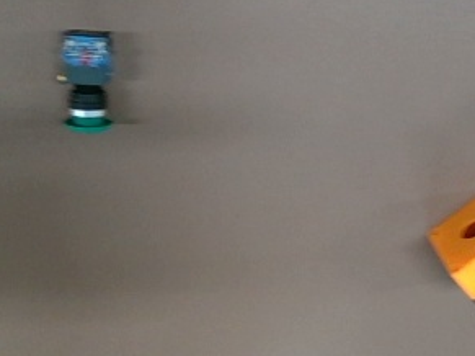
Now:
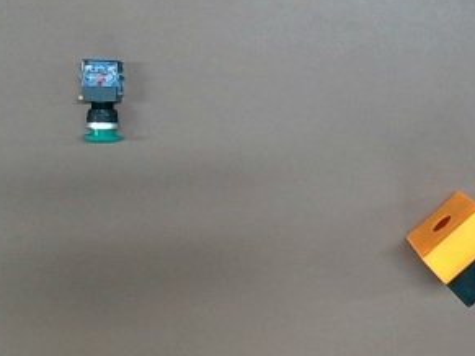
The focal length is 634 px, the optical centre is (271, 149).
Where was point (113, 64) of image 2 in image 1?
[100, 39]
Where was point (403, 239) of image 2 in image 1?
[424, 235]
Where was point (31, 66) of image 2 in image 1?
out of view
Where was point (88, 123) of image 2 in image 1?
[72, 109]
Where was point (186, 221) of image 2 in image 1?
[186, 213]
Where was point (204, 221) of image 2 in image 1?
[206, 214]
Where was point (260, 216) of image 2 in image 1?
[269, 210]
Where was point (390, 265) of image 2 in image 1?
[408, 262]
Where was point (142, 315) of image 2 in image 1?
[135, 309]
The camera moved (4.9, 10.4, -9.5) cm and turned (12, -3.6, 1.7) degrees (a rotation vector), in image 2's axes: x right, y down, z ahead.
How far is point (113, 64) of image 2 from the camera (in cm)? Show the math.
In image 1: (100, 39)
Lens distortion: small
With the camera's turn undone = (100, 39) rotated by (-12, 3.6, -1.7) degrees = (143, 178)
Parallax in y = 178 - 64 = 114 px
Pixels from centre = 178 - 149 = 29 px
Depth = (focal length * move down - pixels from centre * move ahead) / parallax = (634 * 10.4 - 29 * (-9.5)) / 114 = (6593.6 - (-275.5)) / 114 = 6869.1 / 114 = 60.3 cm
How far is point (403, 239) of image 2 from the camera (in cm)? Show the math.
In image 1: (424, 235)
Lens distortion: small
With the camera's turn undone = (424, 235) rotated by (-12, 3.6, -1.7) degrees = (481, 374)
Parallax in y = 374 - 239 = 135 px
Pixels from centre = 374 - 149 = 225 px
Depth = (focal length * move down - pixels from centre * move ahead) / parallax = (634 * 10.4 - 225 * (-9.5)) / 135 = (6593.6 - (-2137.5)) / 135 = 8731.1 / 135 = 64.7 cm
